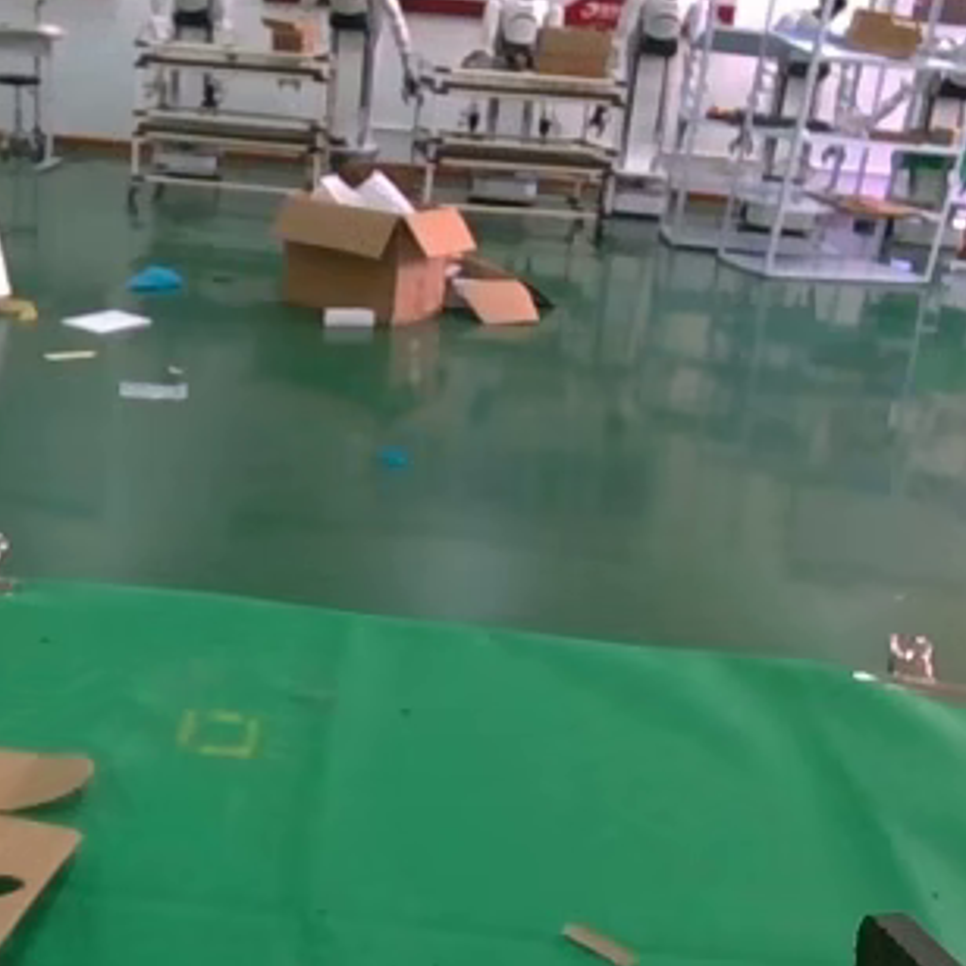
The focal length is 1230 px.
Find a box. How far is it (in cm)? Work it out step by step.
Location: (349, 252)
Edge pixels: (287, 252), (446, 269)
Size in pixels = sqrt((446 - 287)^2 + (269 - 252)^2) = 160 px
Actual size ≈ 57.7 cm
Depth = focal length * actual size / size in pixels = 1230 * 57.7 / 160 = 443.6 cm
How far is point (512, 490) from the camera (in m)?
3.113
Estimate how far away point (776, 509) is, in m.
3.110
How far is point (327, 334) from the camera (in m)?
4.293
